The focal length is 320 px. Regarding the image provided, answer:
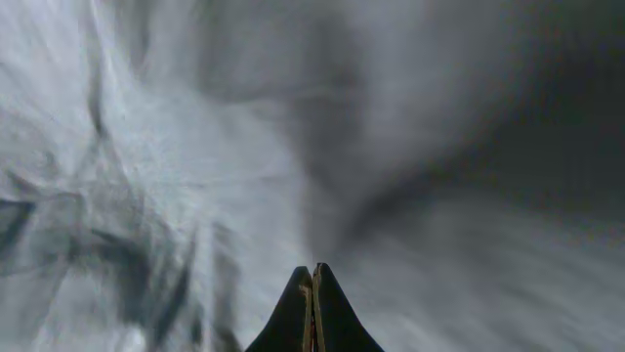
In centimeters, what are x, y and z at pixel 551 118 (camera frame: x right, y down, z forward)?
(7.0, -1.6, 9.1)

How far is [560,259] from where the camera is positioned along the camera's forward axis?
0.10 metres

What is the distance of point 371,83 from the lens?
4.27 inches

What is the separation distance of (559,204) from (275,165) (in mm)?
99

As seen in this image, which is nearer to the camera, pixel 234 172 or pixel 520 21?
pixel 520 21

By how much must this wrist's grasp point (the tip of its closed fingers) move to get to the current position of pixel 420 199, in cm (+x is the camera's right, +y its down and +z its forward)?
(4.0, -2.6, 1.9)

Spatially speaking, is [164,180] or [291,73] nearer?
[291,73]

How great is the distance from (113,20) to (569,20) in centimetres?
17.5

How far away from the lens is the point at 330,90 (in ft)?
0.38

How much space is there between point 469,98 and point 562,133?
0.090ft

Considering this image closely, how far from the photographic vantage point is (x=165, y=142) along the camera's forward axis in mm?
156

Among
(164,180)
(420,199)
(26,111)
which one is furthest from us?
(26,111)

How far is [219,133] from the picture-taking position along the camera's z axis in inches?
5.54

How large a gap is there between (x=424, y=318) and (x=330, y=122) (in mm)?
87

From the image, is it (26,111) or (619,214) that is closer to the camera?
(619,214)

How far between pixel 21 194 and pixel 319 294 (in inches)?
10.13

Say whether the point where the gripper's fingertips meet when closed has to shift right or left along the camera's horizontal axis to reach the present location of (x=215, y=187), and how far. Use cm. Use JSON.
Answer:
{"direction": "left", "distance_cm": 4.5}

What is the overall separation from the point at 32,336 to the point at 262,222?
0.25 metres

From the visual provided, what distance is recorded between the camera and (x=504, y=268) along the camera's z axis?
109 mm

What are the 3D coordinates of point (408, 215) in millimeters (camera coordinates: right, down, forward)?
(37, 15, 117)

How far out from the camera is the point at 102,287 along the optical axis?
21.8 cm

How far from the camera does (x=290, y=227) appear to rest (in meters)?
0.14

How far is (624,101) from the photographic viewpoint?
0.275ft

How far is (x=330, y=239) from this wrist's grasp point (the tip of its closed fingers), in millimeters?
41

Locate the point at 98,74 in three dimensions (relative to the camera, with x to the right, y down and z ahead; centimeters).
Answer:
(-10.8, -5.1, 16.1)

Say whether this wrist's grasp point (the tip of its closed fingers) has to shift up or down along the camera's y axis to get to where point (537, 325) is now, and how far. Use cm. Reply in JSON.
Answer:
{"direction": "down", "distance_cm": 1.8}

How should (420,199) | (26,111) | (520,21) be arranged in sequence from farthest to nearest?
(26,111), (420,199), (520,21)
